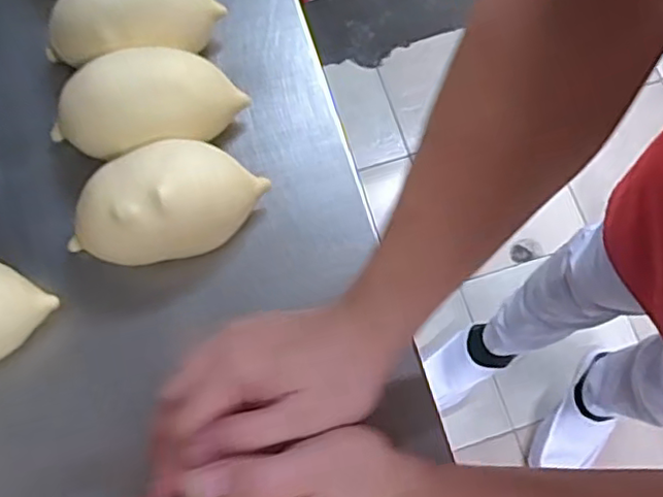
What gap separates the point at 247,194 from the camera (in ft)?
1.402

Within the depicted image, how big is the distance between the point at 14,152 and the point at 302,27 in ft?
0.782

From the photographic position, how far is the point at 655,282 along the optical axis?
0.617 meters

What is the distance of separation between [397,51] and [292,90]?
3.469ft

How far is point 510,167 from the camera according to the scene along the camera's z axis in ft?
1.087

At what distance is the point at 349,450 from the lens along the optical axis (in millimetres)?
327

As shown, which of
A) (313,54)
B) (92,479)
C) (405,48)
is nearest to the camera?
(92,479)

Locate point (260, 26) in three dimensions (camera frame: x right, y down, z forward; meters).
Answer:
(-0.056, -0.175, 0.503)

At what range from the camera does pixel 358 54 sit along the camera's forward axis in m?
1.483

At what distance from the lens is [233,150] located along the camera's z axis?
47.4 cm

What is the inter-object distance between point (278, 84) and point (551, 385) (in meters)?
0.931

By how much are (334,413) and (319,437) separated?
0.015 m

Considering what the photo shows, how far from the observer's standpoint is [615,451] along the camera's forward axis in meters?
1.127

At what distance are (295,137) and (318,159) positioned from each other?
0.025 m

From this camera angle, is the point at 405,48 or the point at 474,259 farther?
the point at 405,48

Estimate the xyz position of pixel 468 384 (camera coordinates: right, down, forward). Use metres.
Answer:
(0.257, 0.254, 1.187)

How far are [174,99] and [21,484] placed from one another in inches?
10.74

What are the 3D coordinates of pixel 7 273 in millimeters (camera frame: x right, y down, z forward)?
(-209, 16, 416)

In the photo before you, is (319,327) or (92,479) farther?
(92,479)

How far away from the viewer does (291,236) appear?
1.490ft

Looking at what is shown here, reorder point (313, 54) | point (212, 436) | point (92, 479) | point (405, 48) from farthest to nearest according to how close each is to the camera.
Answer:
point (405, 48)
point (313, 54)
point (92, 479)
point (212, 436)

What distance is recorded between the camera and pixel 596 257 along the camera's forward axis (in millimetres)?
798

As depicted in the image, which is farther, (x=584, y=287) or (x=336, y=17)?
(x=336, y=17)
